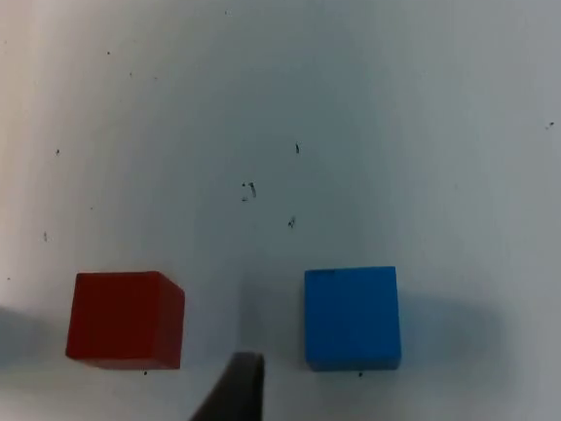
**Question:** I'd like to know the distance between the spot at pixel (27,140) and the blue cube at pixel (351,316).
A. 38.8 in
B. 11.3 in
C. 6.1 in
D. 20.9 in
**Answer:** B

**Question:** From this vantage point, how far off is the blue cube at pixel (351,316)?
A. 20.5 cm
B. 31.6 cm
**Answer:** B

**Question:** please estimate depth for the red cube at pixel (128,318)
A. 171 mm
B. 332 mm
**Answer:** B

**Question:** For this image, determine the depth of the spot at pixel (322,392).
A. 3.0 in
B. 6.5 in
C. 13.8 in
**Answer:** C

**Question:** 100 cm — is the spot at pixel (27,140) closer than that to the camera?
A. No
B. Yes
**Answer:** B

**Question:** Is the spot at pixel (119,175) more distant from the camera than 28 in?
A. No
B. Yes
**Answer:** A

